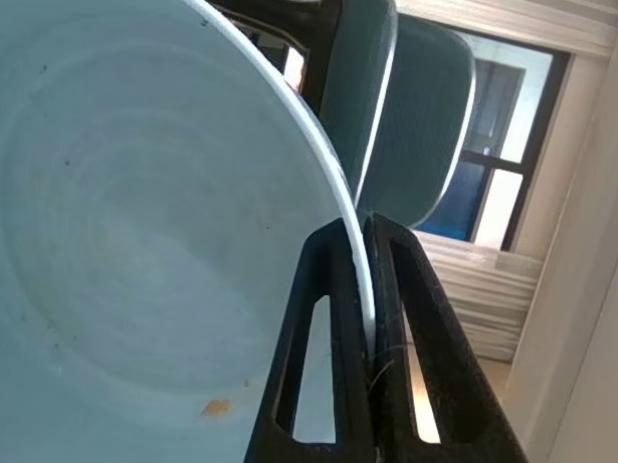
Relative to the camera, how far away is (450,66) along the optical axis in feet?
3.83

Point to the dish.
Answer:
(43, 243)

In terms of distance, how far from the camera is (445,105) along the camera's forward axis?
47.25 inches

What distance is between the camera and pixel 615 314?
0.57 metres

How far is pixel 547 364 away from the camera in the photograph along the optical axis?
25.35 inches

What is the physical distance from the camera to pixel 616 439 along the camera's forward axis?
530 millimetres
